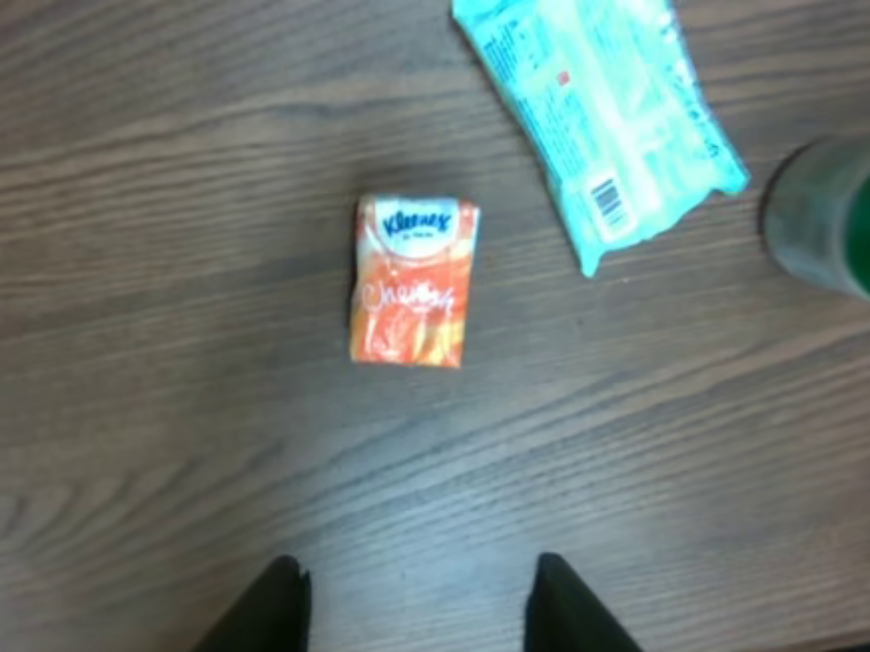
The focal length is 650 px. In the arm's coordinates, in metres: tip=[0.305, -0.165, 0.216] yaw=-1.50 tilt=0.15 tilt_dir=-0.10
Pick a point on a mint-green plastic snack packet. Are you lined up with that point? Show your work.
Mint-green plastic snack packet: pixel (585, 58)
Spot straight below the gripper: (394, 299)
Offset right in the image: about 0.076 m
Offset up in the image: about 0.099 m
Image right, in the arm's axes = (cos(yaw), sin(yaw)) = (cos(-1.50), sin(-1.50)) = (0.071, -0.997)
Image up, in the arm's axes = (-sin(yaw), cos(yaw)) = (0.997, 0.071)
Move = offset right * image right + offset up * image up = 0.076 * (0.071, -0.997) + 0.099 * (0.997, 0.071) = (0.104, -0.069) m
Goal = tip + move = (0.305, -0.165) + (0.104, -0.069) = (0.409, -0.234) m
Length of the move = sqrt(0.104^2 + (-0.069)^2) = 0.125 m
Lined up (within 0.02 m)? 0.125 >= 0.02, so no
